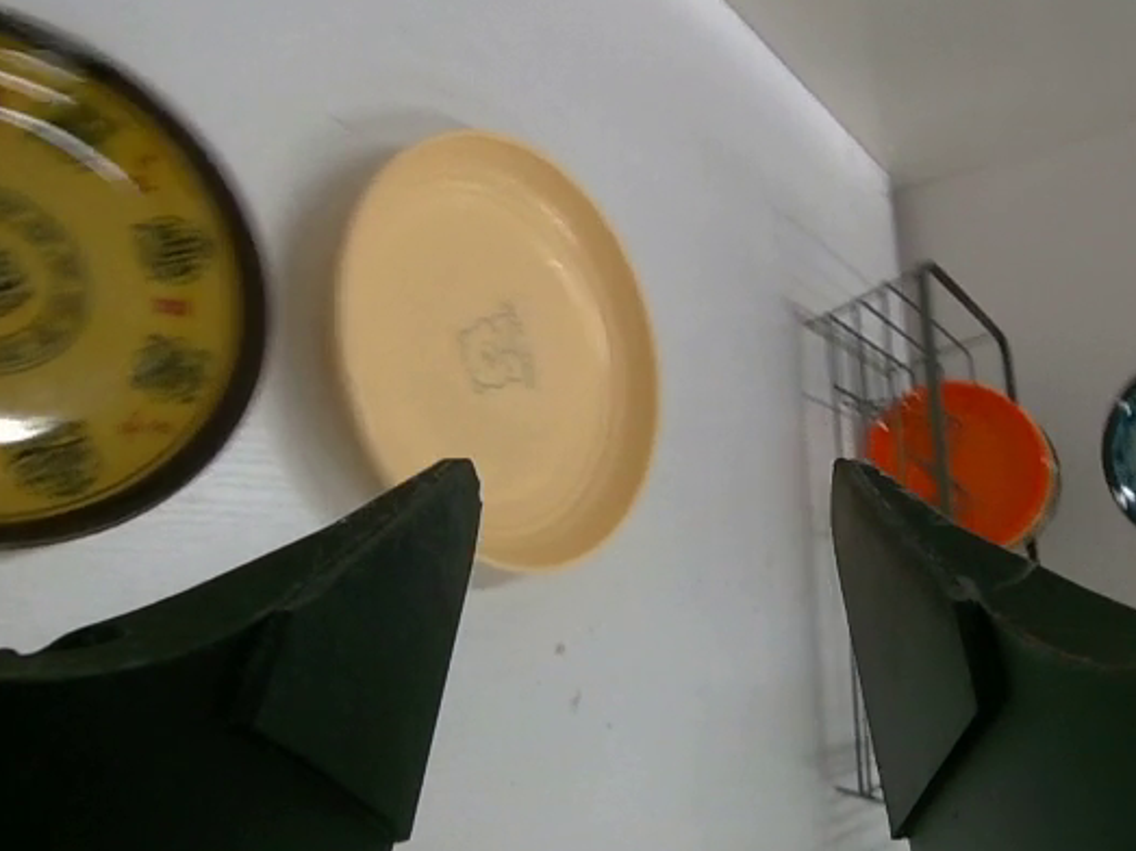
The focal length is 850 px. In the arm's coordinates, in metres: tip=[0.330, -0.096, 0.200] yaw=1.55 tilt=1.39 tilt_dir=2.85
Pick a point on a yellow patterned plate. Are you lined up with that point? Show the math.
Yellow patterned plate: at (122, 294)
Spot straight below the gripper: (128, 566)
Gap right in the picture ≈ -0.022 m
Gap up in the picture ≈ 0.081 m
Picture right, in the arm's axes = (cos(yaw), sin(yaw)) = (cos(1.55), sin(1.55)) = (0.021, 1.000)
Picture up, in the arm's axes = (-sin(yaw), cos(yaw)) = (-1.000, 0.021)
Move = gap right · picture right + gap up · picture up = -0.022 · (0.021, 1.000) + 0.081 · (-1.000, 0.021) = (-0.081, -0.020) m
Goal = tip + move = (0.330, -0.096) + (-0.081, -0.020) = (0.249, -0.116) m
Length of the move = √((-0.081)² + (-0.020)²) = 0.083 m
Lined up (within 0.02 m)? 0.083 ≥ 0.02, so no
